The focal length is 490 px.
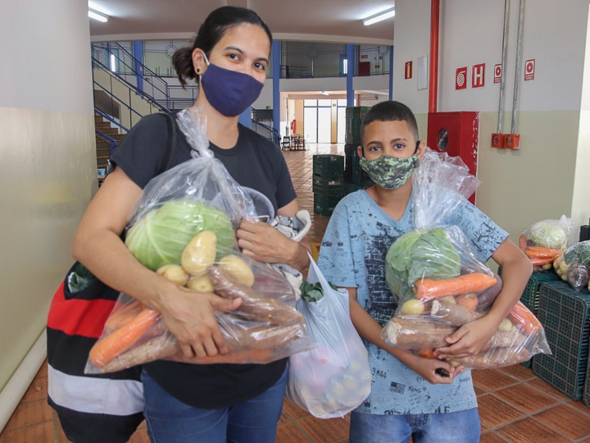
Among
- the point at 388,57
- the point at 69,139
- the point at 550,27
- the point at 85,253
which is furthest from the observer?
the point at 388,57

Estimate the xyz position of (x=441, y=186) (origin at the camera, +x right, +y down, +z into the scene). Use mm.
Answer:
(431, -103, 1436)

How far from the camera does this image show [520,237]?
10.2 ft

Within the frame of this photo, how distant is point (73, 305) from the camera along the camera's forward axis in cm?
111

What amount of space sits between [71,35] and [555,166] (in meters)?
4.04

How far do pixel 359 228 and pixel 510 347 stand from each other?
500 millimetres

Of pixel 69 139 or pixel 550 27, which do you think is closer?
pixel 550 27

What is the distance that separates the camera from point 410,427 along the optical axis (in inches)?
52.7

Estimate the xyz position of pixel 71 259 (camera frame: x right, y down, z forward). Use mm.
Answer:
(-1886, 322, 4138)

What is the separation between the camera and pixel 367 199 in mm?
1420

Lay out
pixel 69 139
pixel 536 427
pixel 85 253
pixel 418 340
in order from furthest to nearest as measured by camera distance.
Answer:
pixel 69 139
pixel 536 427
pixel 418 340
pixel 85 253

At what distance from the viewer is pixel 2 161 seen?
2.58 metres

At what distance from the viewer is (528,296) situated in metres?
2.93

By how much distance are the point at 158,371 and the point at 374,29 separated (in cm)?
978

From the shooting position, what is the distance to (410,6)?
15.6ft

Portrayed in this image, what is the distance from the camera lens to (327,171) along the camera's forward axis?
7.07 m

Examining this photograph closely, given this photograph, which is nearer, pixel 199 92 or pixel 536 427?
pixel 199 92

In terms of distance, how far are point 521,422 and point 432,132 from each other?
8.48 feet

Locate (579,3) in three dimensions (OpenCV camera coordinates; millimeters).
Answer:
(1748, -1336, 2986)

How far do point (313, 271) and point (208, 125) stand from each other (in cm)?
46

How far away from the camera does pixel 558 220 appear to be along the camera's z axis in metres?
3.12

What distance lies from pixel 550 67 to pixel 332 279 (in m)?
2.72

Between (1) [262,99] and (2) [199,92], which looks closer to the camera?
(2) [199,92]
